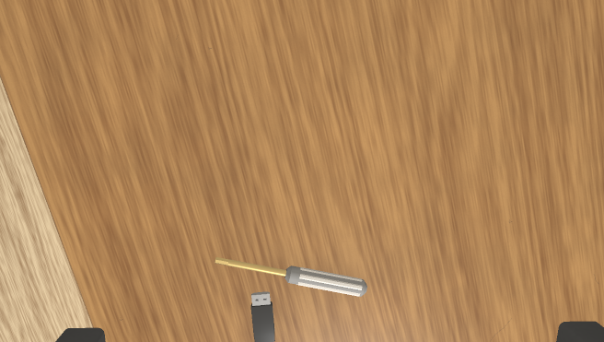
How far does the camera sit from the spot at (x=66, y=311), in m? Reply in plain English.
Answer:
The spot at (x=66, y=311) appears at a camera distance of 1.129 m.
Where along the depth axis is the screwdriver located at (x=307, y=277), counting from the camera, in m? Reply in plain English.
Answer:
The distance between the camera and the screwdriver located at (x=307, y=277) comes out to 0.325 m.
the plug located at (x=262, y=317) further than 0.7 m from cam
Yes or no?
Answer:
No
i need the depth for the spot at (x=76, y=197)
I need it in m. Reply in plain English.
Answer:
The spot at (x=76, y=197) appears at a camera distance of 0.317 m.
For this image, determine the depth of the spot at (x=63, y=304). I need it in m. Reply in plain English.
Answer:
The spot at (x=63, y=304) appears at a camera distance of 1.126 m.
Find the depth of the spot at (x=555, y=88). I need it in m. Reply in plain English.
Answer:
The spot at (x=555, y=88) sits 0.330 m from the camera.
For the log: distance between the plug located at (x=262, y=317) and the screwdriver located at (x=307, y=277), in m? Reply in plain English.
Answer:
The distance separating the plug located at (x=262, y=317) and the screwdriver located at (x=307, y=277) is roughly 0.048 m.
